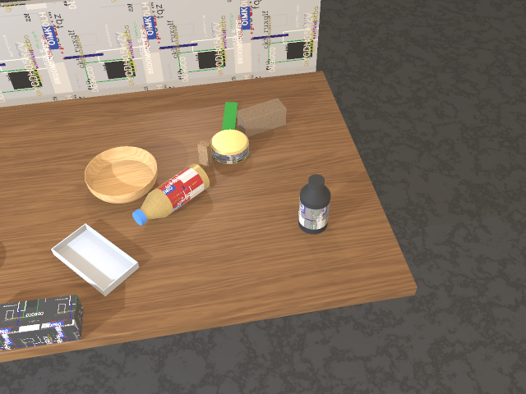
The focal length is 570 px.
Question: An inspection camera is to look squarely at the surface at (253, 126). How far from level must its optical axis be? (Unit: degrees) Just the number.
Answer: 0

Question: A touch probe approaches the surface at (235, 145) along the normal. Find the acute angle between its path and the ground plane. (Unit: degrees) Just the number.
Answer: 90

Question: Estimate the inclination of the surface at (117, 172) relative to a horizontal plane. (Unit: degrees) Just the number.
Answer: 0

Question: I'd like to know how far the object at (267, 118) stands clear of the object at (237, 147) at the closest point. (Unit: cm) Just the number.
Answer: 1.7

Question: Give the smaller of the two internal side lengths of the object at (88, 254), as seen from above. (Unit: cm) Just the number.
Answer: 7.8

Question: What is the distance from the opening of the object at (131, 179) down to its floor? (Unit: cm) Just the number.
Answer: 3.1

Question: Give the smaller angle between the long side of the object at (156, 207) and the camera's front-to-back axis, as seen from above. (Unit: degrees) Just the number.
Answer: 44

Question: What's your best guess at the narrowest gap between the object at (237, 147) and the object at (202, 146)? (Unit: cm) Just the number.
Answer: 0.7

